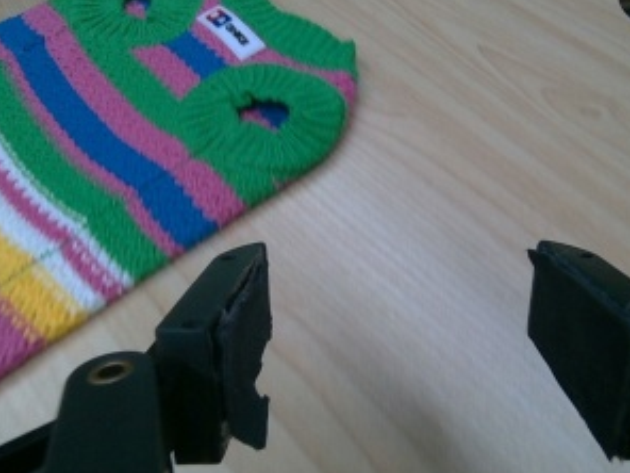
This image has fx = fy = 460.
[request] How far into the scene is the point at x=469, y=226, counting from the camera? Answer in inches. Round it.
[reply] Approx. 7 inches.
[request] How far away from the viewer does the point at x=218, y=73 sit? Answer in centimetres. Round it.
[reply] Approx. 21 centimetres.
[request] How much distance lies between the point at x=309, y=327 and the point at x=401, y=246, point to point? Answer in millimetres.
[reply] Approx. 46 millimetres.
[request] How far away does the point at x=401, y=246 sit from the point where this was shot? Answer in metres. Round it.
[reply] Approx. 0.17 metres.
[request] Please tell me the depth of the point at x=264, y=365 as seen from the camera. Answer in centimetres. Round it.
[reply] Approx. 15 centimetres.
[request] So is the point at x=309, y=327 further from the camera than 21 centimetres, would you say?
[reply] No.
